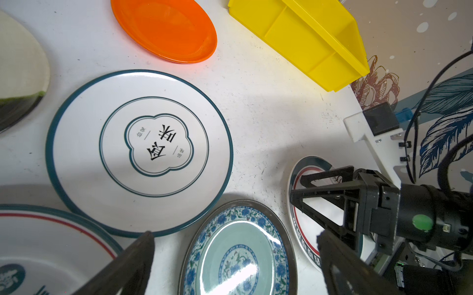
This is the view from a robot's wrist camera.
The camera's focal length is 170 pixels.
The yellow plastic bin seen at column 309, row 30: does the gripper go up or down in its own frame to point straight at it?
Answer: Up
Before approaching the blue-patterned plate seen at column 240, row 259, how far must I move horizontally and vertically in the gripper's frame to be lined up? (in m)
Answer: Right: 0.006 metres / down: 0.119 metres
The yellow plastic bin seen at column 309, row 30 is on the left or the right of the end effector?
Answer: Right
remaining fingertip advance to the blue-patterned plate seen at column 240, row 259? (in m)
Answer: 0.057 metres
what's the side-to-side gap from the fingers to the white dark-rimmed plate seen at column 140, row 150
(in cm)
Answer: Left: 10.6 centimetres
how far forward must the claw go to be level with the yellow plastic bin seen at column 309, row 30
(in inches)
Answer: 13.8 inches
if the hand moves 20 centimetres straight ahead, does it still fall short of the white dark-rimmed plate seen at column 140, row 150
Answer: No
